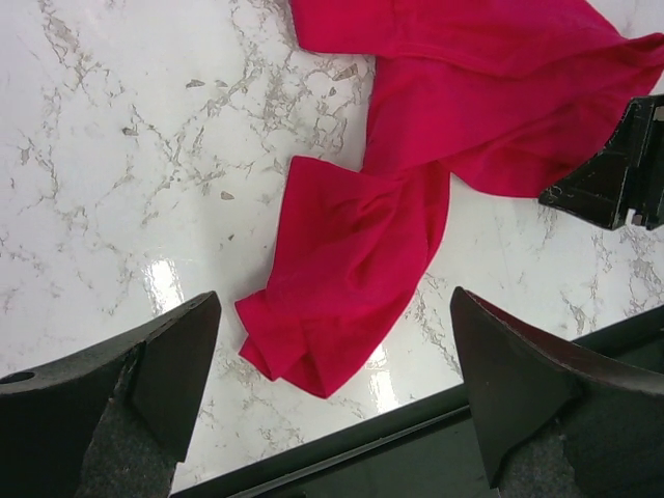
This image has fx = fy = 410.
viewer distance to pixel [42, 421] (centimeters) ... 6.1
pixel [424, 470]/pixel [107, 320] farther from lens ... pixel [424, 470]
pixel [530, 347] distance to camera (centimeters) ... 9.1
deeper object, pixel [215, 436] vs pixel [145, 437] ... pixel [215, 436]
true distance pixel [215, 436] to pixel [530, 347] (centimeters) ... 30.1
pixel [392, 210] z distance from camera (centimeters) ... 30.8
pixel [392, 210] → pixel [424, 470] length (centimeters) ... 24.2
